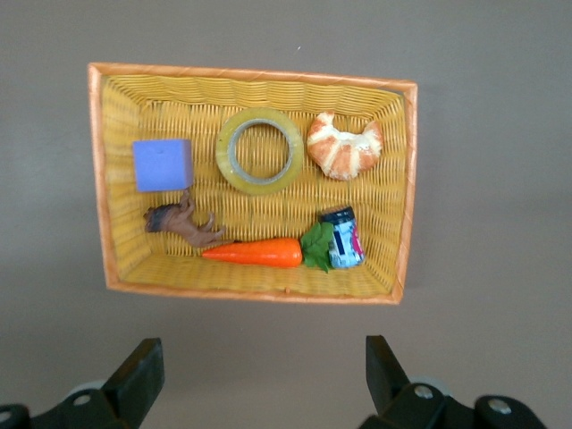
(1) Seen from the camera, which is farther off, the yellow tray at (253, 76) or the surface at (295, 387)? Answer in a sentence.
Solution: The surface at (295, 387) is the more distant one.
(2) dist the yellow tray at (253, 76) to the surface at (432, 79)? Answer in a sentence.
Solution: It comes to 0.248 metres.
(3) Depth of the surface at (227, 383) minus depth of the surface at (432, 79)? Answer in a sentence.
Solution: Depth difference is 0.071 metres.
